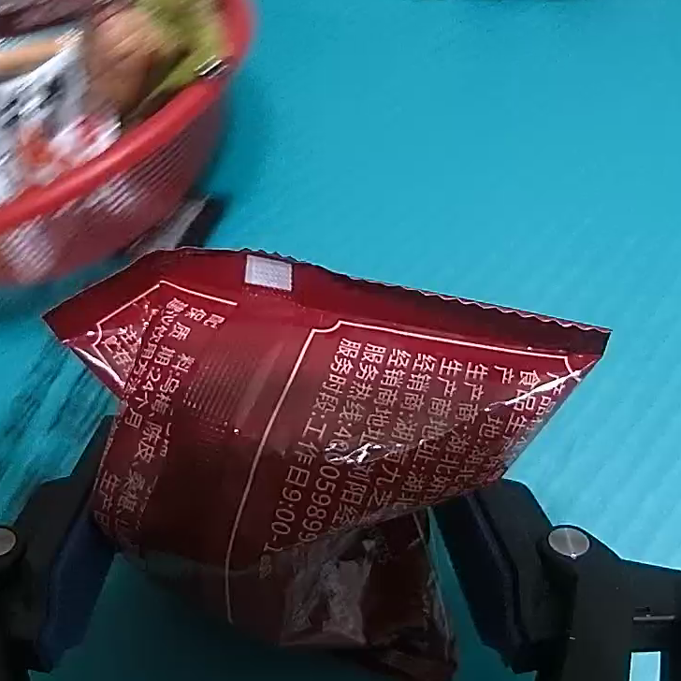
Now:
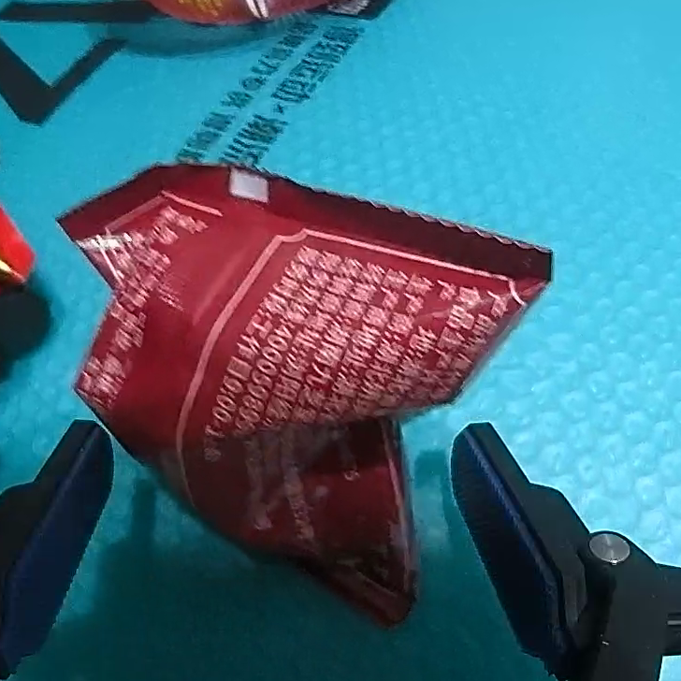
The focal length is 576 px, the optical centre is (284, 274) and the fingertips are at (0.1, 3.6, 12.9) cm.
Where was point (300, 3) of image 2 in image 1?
[93, 252]
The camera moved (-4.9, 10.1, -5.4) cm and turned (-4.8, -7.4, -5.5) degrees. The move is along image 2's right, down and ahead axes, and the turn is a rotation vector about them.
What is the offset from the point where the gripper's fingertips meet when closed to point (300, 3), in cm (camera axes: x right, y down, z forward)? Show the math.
Same point in image 1: (93, 252)
Lens distortion: too large to triangulate
Depth ≈ 24.6 cm
Right of the camera ≈ 0.8 cm
Down from the camera ≈ -12.6 cm
From the fingertips = (right, down, depth) - fingertips = (0.8, -12.6, 24.6) - (0.1, 3.6, 12.9) = (0.7, -16.2, 11.7) cm
Between the fingers? no
